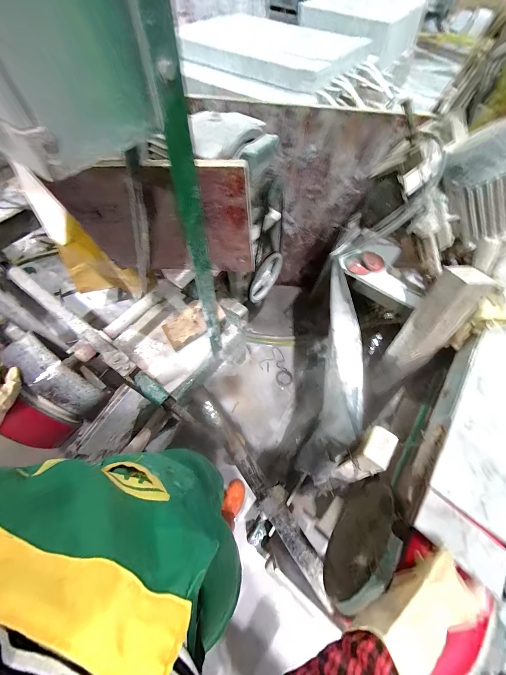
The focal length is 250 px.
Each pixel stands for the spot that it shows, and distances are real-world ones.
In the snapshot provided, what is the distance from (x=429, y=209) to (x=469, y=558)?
27.53 inches

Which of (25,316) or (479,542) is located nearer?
(479,542)

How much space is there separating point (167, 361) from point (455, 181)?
977 mm

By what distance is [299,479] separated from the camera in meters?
0.896

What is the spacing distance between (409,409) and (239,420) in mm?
760

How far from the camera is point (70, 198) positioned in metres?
0.506

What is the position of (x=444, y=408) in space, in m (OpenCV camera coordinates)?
(0.441, 0.163, 0.565)

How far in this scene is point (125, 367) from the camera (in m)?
0.743

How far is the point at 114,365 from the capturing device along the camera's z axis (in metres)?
0.731

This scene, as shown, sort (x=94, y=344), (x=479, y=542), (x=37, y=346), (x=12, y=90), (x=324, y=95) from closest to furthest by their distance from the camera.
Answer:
(x=12, y=90) < (x=479, y=542) < (x=37, y=346) < (x=94, y=344) < (x=324, y=95)

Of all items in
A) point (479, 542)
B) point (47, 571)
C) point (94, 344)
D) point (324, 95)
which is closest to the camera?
point (47, 571)

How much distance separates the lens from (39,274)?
1.545 metres

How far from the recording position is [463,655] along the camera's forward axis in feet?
1.278

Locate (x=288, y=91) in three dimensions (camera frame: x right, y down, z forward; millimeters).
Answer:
(174, -1209, 1205)

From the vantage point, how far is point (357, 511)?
0.688 metres

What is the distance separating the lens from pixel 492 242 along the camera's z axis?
56.5 centimetres

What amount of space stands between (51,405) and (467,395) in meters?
0.951

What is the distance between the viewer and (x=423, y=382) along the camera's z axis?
87.0 cm

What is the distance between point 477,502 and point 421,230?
60.0cm

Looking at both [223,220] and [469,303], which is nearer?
[223,220]

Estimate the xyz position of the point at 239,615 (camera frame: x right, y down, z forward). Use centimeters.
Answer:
(-4.9, 104.1, 92.0)

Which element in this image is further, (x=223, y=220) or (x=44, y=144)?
(x=223, y=220)

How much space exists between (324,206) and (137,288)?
0.858m
